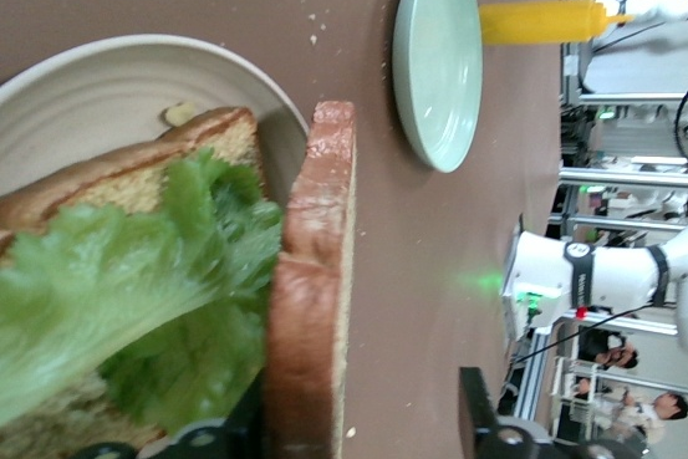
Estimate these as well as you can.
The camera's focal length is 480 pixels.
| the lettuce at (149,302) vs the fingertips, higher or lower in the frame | higher |
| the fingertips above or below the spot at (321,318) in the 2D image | below |
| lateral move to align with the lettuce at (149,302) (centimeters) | left 7.3 |
